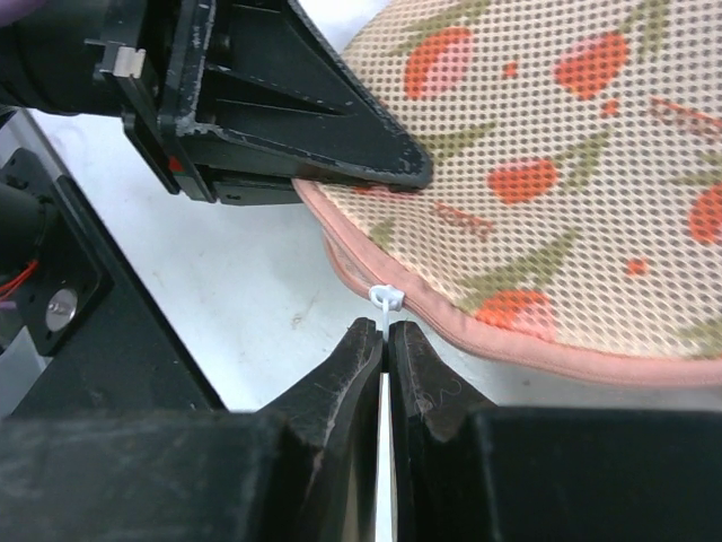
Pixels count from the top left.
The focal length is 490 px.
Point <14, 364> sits 36.0 cm from the camera.
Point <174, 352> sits 28.9 cm from the camera.
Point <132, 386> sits 29.6 cm from the camera.
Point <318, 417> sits 7.6 cm from the camera.
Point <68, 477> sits 3.2 cm from the camera.
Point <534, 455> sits 3.1 cm from the camera.
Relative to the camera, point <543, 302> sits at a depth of 13.6 cm.
